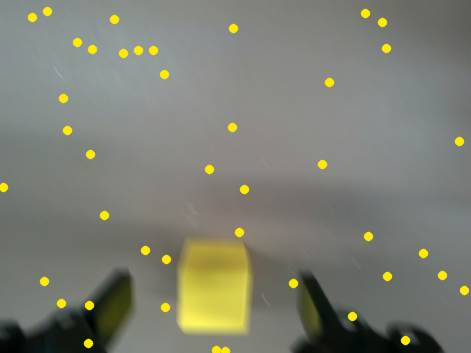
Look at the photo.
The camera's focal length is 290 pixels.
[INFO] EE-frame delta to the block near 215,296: Left: 0 cm, down: 3 cm, forward: 3 cm.
